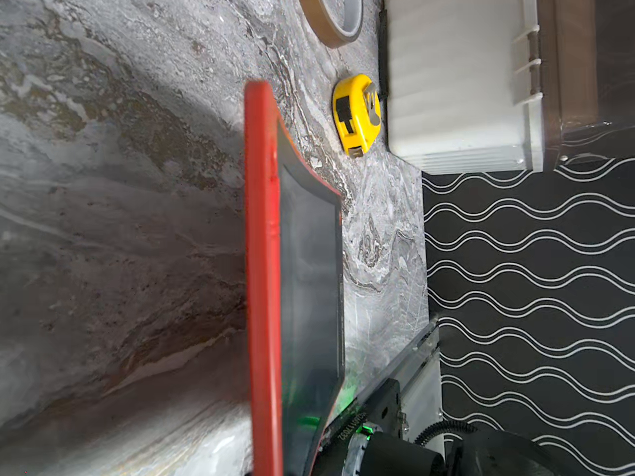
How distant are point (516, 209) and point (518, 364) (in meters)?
0.224

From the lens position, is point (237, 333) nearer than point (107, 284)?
No

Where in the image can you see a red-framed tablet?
(307,276)

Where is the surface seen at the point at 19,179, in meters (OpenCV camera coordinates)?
(-0.091, -0.017, 0.089)

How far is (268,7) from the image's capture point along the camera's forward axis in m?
0.190

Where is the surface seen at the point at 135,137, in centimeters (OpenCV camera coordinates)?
(-7.1, -3.7, 12.0)

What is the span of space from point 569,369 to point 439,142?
0.399 m

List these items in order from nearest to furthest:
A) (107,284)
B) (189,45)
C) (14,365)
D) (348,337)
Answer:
(14,365)
(107,284)
(189,45)
(348,337)

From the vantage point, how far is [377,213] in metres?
0.352

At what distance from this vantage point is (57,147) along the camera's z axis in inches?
3.83

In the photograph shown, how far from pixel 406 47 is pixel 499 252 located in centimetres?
34.6

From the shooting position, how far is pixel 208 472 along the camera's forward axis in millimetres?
165

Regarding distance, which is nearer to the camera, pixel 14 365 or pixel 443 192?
pixel 14 365

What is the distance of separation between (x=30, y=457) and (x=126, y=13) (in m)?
0.149

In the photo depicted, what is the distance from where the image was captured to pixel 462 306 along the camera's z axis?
589 millimetres

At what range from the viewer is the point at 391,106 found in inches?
14.29

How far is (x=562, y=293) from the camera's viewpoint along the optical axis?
528 millimetres

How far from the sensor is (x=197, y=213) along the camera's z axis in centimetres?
15.0
